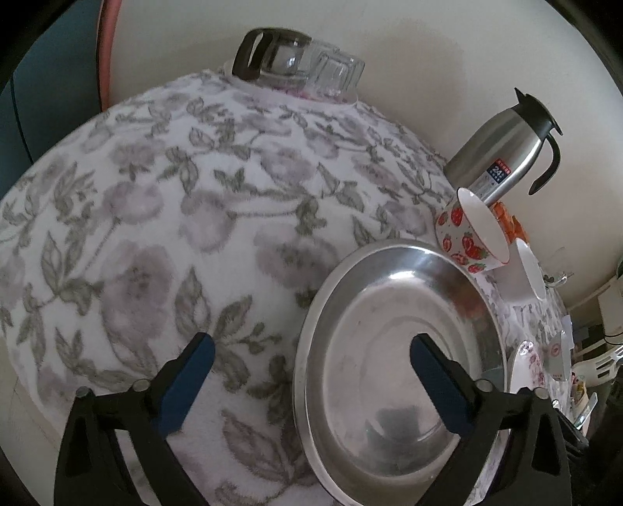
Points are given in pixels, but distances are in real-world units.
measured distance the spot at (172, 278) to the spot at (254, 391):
9.3 centimeters
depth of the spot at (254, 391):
13.3 centimeters
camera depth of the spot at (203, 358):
9.3 centimeters
